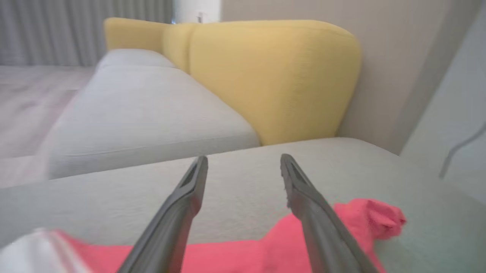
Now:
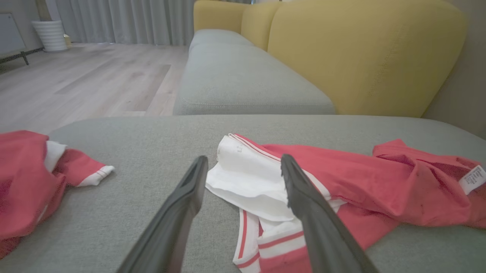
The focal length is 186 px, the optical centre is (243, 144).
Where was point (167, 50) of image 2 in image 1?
[75, 71]
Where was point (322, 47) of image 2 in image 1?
[238, 72]
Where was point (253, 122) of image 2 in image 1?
[141, 185]
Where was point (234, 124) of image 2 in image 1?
[109, 196]
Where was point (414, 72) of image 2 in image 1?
[323, 95]
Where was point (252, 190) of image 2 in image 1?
out of view
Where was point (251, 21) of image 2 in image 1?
[171, 42]
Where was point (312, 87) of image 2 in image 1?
[232, 114]
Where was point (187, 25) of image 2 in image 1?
[100, 44]
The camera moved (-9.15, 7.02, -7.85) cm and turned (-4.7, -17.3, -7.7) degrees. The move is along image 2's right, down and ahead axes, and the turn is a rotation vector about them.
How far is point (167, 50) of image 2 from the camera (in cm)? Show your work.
In image 1: (75, 71)
Lens distortion: too large to triangulate
Estimated depth ≈ 285.9 cm
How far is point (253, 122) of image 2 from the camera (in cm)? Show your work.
In image 1: (141, 185)
Lens distortion: small
Corrected for the turn = (141, 185) rotated by (4.7, 17.3, 7.7) degrees = (203, 157)
Shift in x = 203 - 253 = -50 px
Pixels from centre = 203 - 243 = -40 px
Depth = (focal length × move right - pixels from centre × move ahead) / shift = (186 × (-9.15) - (-40) × (-7.85)) / (-50) = (-1701.9 - 314) / (-50) = -2015.9 / (-50) = 40.3 cm
